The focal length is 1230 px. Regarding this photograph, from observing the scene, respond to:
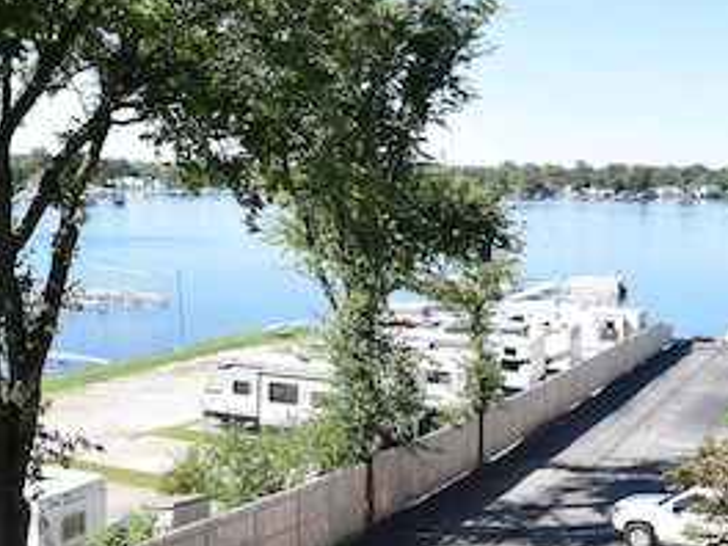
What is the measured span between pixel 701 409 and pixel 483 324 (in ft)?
43.8

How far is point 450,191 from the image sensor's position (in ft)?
92.8

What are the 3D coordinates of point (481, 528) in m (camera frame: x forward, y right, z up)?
(24.28, 2.16, -4.81)

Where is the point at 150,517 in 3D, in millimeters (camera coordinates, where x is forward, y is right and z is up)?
(20122, -3500, -3966)

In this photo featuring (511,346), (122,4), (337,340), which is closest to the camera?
(122,4)

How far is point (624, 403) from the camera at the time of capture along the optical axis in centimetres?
4016

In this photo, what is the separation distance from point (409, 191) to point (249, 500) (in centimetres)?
713

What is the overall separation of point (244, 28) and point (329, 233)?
969 cm

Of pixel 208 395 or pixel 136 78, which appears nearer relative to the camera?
pixel 136 78

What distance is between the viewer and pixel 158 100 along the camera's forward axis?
50.7 feet

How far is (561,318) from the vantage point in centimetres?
4613

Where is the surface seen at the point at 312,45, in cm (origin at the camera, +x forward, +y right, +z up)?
(1639, -69, 306)

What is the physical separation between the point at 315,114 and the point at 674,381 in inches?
1244

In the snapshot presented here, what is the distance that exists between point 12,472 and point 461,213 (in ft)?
48.1

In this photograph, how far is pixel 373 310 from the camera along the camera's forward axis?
23.4 metres

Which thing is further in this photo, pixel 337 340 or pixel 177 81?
pixel 337 340

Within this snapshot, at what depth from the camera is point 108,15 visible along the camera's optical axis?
46.6ft

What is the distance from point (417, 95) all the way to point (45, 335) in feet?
44.4

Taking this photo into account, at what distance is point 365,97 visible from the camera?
994 inches

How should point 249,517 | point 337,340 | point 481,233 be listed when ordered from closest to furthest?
point 249,517 < point 337,340 < point 481,233

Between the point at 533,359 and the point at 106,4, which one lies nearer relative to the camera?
the point at 106,4

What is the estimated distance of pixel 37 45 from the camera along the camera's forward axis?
14525mm

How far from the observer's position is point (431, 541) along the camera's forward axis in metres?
23.3
